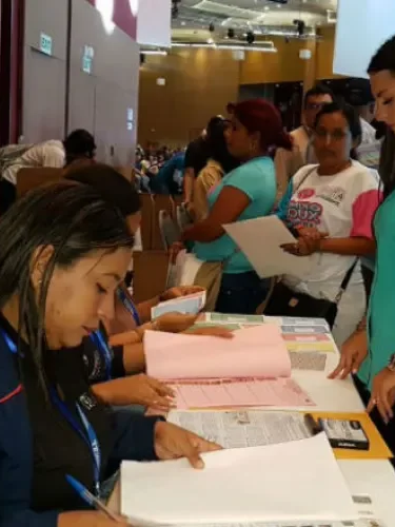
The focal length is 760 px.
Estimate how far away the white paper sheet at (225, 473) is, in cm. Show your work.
Edge pixels: (119, 483), (344, 478)
Physical span ≈ 33.9 cm
Span in pixels = √((344 - 119)² + (483 - 478)²) = 225 px
Distance = focal length · physical span / span in pixels = 760 · 33.9 / 225 = 114.5 cm
